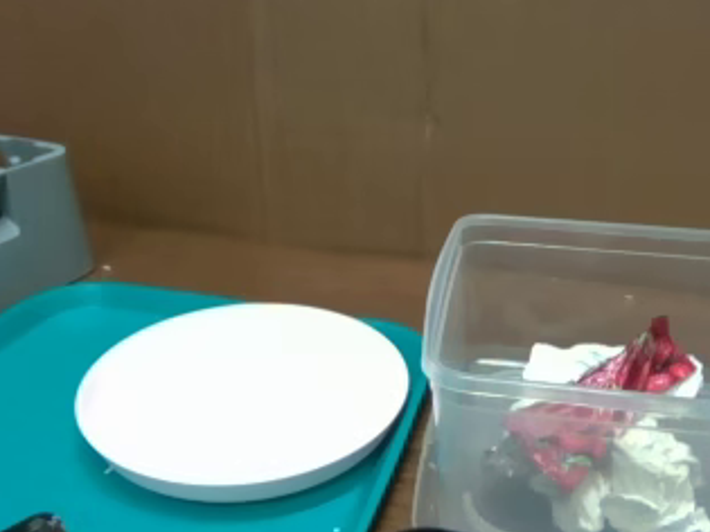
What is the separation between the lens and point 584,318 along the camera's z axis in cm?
44.5

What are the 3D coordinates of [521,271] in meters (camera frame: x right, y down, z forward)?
(0.102, 0.004, 0.439)

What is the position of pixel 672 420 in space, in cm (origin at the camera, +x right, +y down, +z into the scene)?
(12.1, 5.8, 26.5)

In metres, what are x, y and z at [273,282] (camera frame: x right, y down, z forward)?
(-0.065, 0.014, 0.608)

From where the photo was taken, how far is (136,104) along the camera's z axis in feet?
2.235

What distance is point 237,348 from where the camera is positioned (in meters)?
0.483

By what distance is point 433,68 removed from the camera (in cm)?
57.9

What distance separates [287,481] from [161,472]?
65mm

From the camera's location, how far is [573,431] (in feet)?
0.936

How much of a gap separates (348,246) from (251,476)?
1.087 ft

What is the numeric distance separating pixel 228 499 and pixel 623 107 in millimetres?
399

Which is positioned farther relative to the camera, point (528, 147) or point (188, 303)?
point (528, 147)

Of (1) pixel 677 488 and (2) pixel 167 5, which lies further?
(2) pixel 167 5

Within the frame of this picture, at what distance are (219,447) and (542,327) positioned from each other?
20.6 centimetres

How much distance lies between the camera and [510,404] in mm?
285

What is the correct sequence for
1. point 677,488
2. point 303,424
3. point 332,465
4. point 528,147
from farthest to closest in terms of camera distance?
point 528,147, point 303,424, point 332,465, point 677,488

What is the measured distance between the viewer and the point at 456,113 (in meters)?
0.587

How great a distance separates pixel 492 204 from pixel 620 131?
11.8cm

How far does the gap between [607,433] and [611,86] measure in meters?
0.342

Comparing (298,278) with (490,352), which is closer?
(490,352)

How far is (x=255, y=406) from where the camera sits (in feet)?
1.414

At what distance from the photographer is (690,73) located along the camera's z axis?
517 mm

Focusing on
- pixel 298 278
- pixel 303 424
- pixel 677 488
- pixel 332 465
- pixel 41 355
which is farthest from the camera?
pixel 298 278
